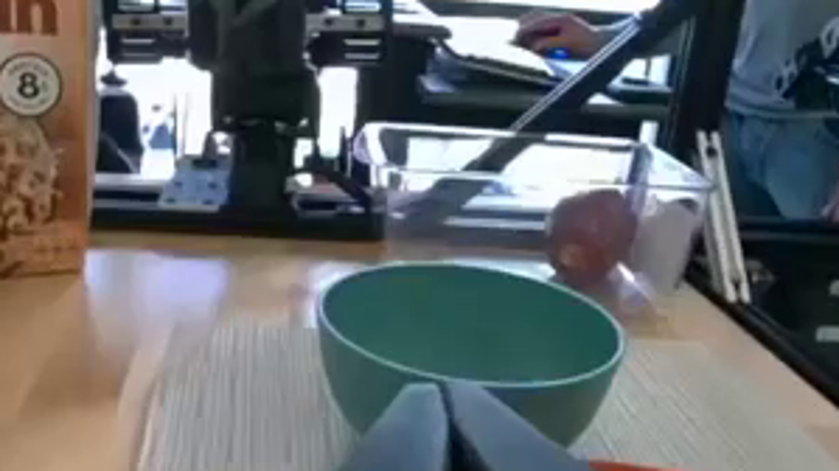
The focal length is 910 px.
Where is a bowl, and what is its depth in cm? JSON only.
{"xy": [489, 329], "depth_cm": 46.8}
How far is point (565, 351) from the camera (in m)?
0.44
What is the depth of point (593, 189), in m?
0.65
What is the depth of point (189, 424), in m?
0.47
